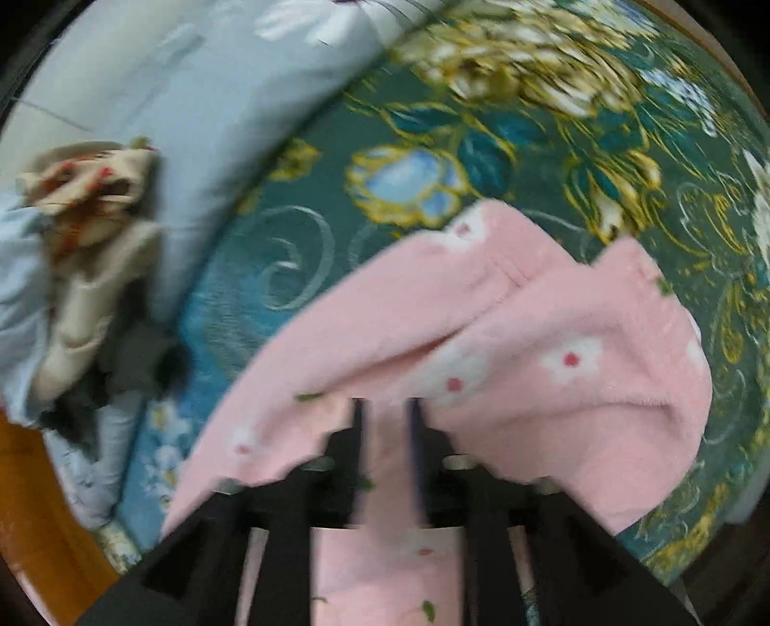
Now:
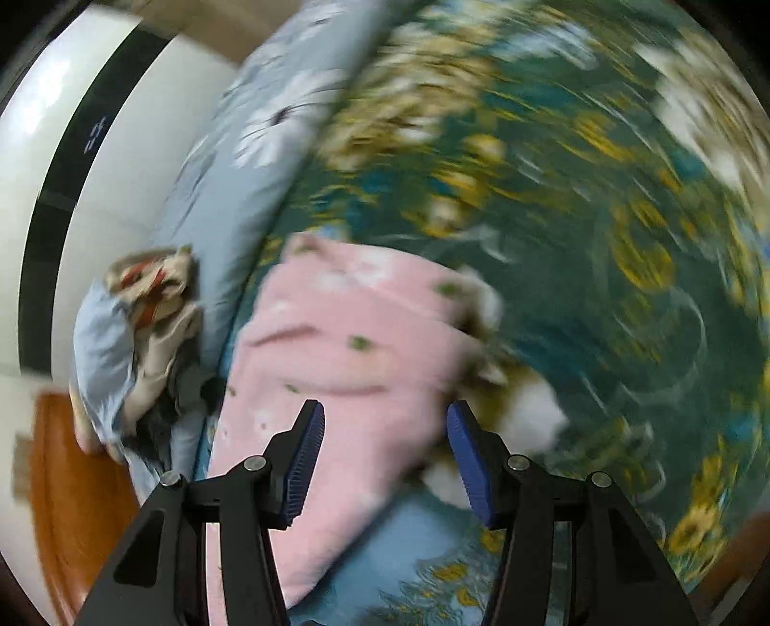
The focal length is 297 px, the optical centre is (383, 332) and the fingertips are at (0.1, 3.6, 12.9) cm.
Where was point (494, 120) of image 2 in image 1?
[650, 142]
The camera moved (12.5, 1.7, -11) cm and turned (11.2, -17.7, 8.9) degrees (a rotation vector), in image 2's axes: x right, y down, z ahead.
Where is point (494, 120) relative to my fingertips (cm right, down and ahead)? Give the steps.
Match in image 1: (650, 142)
Lens distortion: too large to triangulate
Depth by eye ≈ 19.4 cm
Right of the camera ≈ 9.5 cm
Down from the camera ≈ -18.2 cm
From the fingertips = (right, down, depth) - fingertips = (9.5, -18.2, 19.4) - (0.1, 3.6, 12.9) = (9.4, -21.8, 6.5) cm
Would the fingertips close on that exact spot? no
